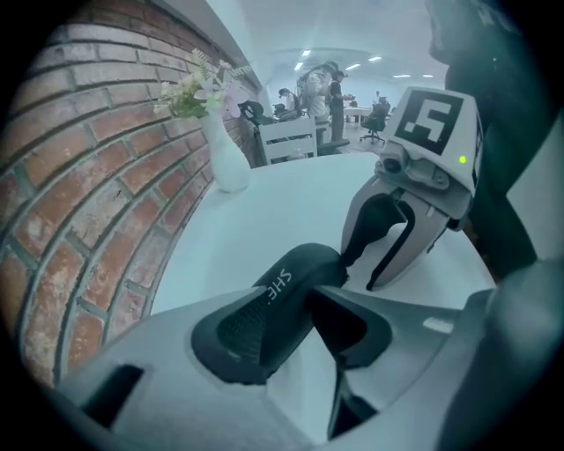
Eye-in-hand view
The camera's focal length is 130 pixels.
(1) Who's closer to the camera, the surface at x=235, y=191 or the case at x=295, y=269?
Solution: the case at x=295, y=269
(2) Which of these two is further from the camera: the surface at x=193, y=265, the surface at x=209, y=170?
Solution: the surface at x=209, y=170
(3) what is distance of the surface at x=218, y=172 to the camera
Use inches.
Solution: 11.9 inches
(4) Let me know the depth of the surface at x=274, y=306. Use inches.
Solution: 3.8 inches
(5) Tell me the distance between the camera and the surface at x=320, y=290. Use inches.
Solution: 3.4 inches
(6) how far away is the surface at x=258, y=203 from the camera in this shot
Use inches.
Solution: 11.7 inches
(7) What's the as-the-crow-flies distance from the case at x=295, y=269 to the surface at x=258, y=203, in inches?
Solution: 8.4 inches
